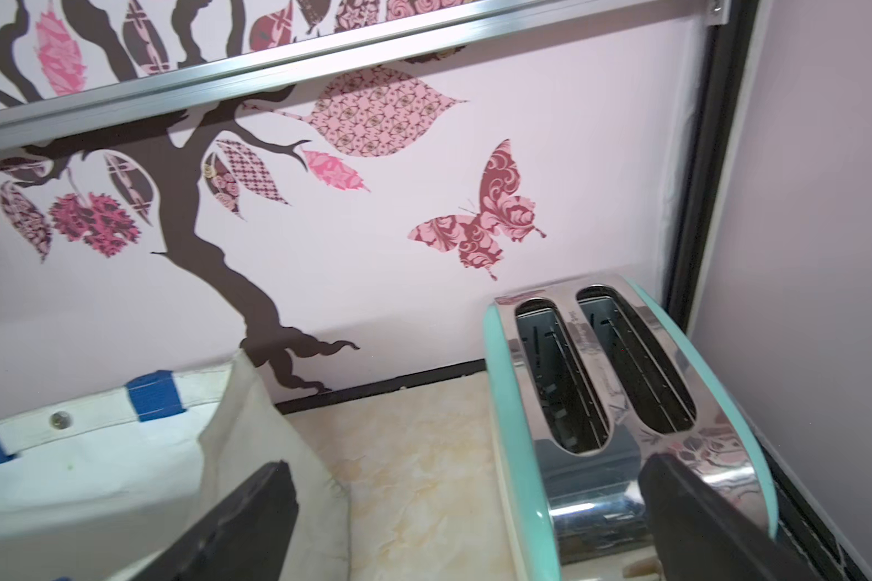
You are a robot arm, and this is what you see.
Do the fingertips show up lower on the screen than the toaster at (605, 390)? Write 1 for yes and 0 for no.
1.
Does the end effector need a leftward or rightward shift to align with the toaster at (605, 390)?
Right.
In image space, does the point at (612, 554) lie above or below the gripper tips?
Below.
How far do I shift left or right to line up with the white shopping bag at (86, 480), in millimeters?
338 mm to the left.
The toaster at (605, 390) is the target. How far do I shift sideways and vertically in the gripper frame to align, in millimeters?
101 mm to the right and 113 mm down.
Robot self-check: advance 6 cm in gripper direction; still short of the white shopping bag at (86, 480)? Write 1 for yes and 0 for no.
1
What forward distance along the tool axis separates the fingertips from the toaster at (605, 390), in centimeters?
Roughly 15.0 cm.
